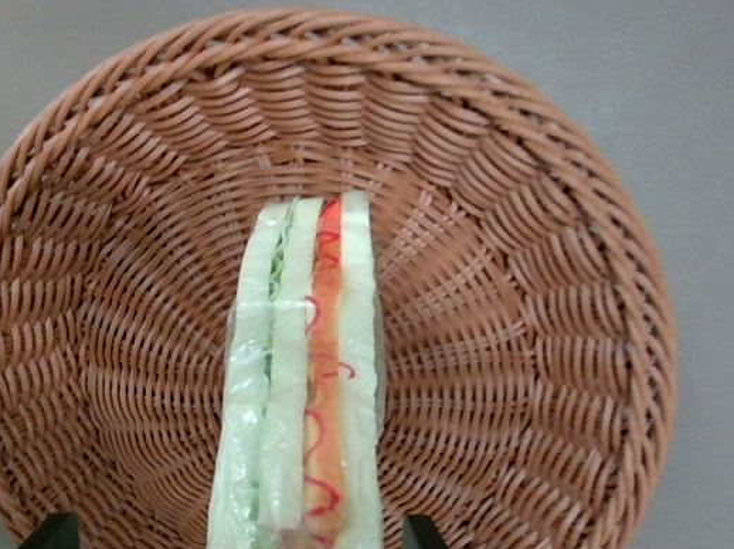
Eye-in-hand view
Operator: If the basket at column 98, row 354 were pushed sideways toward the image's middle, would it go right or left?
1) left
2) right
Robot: 2
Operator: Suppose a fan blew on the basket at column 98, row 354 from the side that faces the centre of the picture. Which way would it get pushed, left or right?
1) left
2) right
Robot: 1
